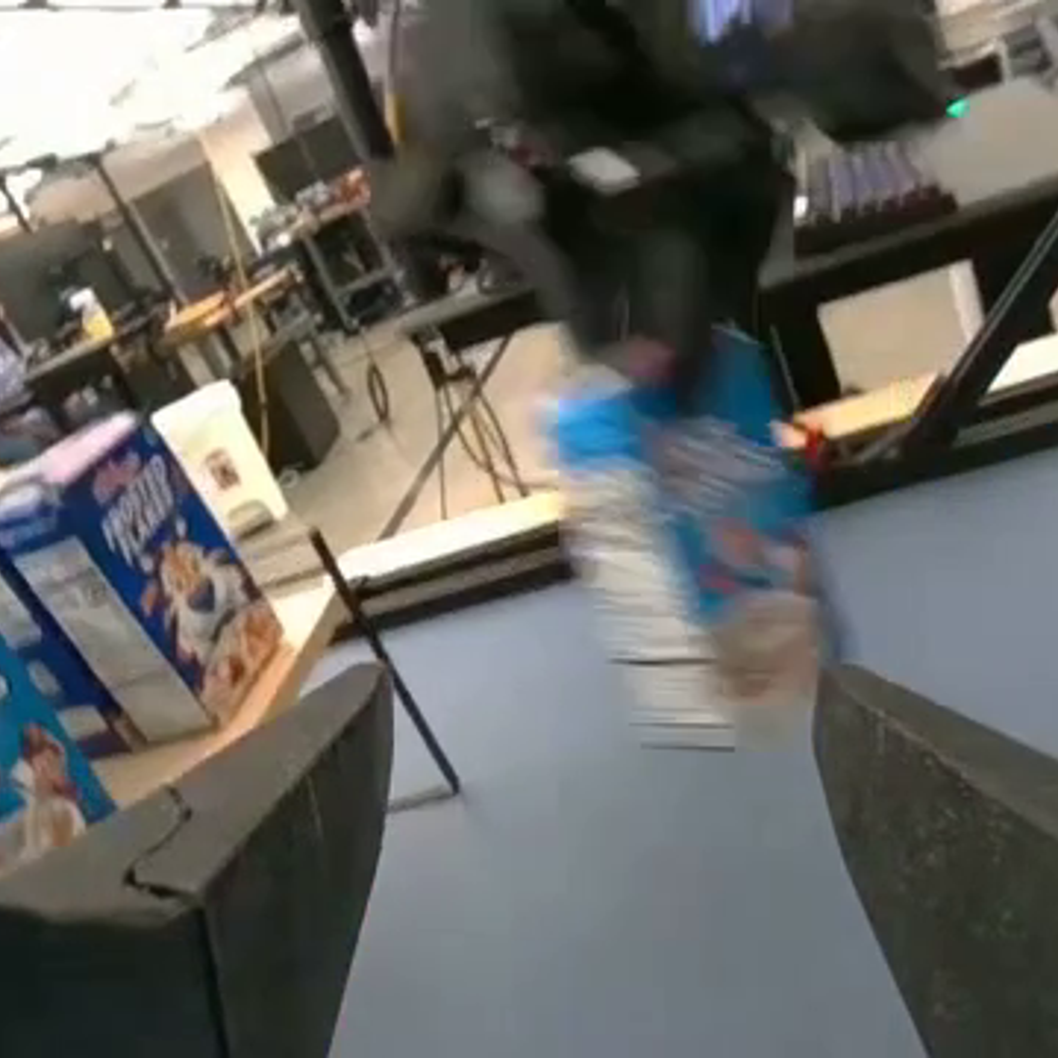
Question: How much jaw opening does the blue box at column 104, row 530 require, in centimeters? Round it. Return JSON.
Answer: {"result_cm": 8}

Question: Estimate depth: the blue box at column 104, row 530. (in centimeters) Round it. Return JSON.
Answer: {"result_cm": 37}

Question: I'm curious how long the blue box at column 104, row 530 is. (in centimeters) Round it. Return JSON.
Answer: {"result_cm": 13}

